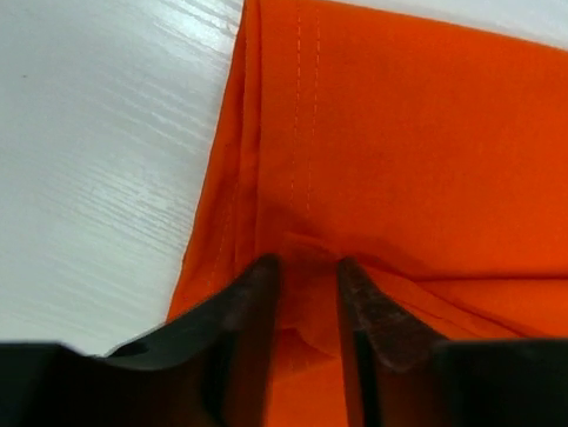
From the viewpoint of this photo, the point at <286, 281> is 6.4 inches away.
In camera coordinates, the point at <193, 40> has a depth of 5.9 inches.
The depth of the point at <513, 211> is 6.2 inches.
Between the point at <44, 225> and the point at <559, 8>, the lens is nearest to the point at <559, 8>.
